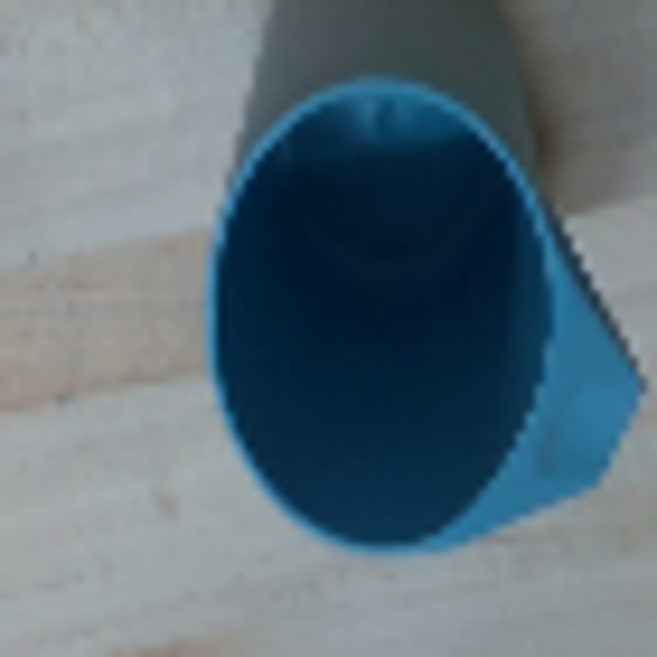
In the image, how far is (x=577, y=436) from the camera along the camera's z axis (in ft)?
0.866

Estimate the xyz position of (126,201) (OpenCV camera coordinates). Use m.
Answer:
(-0.062, -0.029, 0.368)

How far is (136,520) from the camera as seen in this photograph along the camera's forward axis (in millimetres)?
400

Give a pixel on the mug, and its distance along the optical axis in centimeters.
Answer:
(398,314), 35.7 centimeters

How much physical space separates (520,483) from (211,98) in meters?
0.146

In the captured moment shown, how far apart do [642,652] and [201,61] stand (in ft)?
0.701

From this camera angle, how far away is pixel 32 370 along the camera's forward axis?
38.7 centimetres

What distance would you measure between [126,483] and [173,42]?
0.113 metres

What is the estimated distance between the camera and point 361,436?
0.979 feet

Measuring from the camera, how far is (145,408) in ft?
1.273

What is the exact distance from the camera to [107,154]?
0.364 m

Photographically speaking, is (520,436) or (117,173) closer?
(520,436)

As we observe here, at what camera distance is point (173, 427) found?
38.9 cm

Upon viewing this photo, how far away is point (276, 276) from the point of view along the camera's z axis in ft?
1.088

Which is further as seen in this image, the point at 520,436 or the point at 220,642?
the point at 220,642

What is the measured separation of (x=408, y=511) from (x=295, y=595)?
0.468 ft

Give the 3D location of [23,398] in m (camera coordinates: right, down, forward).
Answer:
(-0.099, 0.018, 0.390)
